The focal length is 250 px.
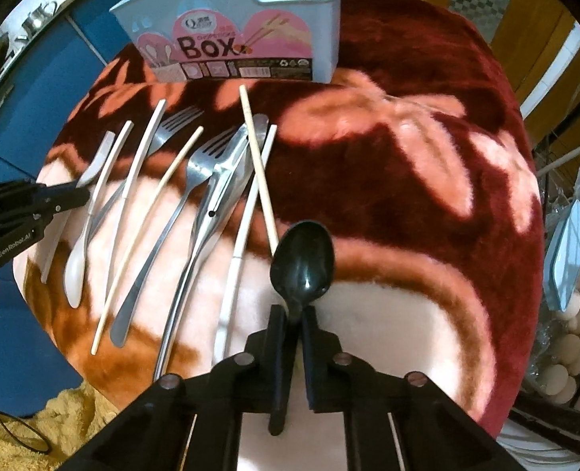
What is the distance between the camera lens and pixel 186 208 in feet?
0.477

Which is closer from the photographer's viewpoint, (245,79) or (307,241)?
(307,241)

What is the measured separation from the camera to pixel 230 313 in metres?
0.123

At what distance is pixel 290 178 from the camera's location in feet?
0.465

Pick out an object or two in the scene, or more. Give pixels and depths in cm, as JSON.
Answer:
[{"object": "red blanket", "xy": [429, 165], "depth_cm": 13.3}, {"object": "black spoon", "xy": [303, 262], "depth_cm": 11.2}]

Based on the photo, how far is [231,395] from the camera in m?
0.059

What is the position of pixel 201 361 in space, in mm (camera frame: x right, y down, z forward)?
(-51, 71, 120)

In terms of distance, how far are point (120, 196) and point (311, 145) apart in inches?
5.91

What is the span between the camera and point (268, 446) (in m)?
0.101

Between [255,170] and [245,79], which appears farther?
[245,79]

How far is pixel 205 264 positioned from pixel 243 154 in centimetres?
6.9

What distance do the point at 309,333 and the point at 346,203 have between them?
7.4 centimetres

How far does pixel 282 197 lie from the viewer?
0.139 meters

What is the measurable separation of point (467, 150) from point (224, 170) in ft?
0.543

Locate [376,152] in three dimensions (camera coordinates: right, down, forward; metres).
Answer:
(0.054, -0.052, 0.140)

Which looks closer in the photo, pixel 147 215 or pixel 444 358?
pixel 444 358

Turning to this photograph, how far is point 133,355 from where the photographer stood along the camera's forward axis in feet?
0.411

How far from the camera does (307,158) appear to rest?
0.473 feet
